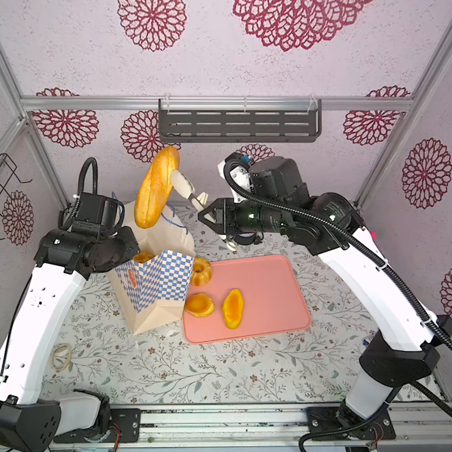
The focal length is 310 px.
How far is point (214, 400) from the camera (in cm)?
79.6
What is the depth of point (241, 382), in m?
0.821
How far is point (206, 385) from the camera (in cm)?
82.0
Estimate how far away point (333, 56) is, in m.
0.860
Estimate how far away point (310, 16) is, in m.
0.793
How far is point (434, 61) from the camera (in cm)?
85.4
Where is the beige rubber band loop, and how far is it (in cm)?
(54, 350), 85.7 cm
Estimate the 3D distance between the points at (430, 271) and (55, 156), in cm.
126.9
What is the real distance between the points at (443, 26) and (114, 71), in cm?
88.3
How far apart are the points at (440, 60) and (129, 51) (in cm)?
84.3
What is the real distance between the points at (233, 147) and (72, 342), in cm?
80.4
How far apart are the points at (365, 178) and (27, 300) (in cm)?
119.4
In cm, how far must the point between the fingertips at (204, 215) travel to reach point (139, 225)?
17.9
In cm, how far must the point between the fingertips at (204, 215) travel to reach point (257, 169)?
20.5
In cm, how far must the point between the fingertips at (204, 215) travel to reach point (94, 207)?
21.9
